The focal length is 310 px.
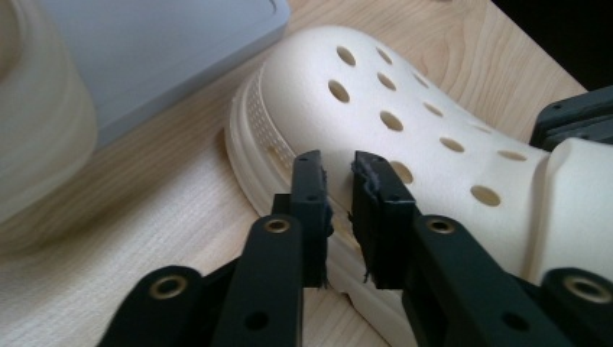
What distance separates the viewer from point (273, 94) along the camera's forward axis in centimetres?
11.2

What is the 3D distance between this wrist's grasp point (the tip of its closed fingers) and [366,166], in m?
0.022

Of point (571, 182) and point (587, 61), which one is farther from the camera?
point (587, 61)

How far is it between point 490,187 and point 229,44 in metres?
0.152

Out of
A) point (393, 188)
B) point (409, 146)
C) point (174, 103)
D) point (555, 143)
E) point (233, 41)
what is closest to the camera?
point (393, 188)

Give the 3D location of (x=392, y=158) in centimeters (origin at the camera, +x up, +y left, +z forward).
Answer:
(0.5, -2.7, 10.1)

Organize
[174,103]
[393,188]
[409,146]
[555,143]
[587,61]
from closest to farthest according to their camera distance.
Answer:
1. [393,188]
2. [409,146]
3. [555,143]
4. [174,103]
5. [587,61]

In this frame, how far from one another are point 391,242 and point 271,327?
42mm

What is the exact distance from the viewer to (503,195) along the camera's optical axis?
0.290 feet

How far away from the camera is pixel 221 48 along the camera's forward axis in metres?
0.175

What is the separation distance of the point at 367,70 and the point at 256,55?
0.093 m

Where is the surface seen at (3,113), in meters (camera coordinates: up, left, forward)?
(0.014, 0.073, 0.075)

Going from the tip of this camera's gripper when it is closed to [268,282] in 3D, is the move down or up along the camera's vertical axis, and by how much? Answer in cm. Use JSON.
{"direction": "down", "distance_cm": 1.8}

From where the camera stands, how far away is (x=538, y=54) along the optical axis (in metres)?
0.357

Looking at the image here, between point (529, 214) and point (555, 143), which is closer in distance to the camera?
point (529, 214)

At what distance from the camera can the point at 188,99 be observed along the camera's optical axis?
0.541ft

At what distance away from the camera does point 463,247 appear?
0.066 metres

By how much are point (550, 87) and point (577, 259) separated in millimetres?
337

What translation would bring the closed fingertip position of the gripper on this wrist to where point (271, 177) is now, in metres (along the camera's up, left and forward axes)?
(0.001, 0.024, 0.013)

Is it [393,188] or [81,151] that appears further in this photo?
[81,151]

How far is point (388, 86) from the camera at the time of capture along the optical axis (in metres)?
0.133

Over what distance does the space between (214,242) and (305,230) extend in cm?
7.5

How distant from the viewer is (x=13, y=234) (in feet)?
0.373

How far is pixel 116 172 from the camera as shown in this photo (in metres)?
0.136

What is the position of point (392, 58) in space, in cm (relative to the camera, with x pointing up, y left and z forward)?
(5.5, -4.1, 15.0)

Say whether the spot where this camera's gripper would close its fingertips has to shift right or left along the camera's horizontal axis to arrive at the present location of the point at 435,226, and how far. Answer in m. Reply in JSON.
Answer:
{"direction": "right", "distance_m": 0.021}

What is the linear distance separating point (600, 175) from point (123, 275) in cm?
16.9
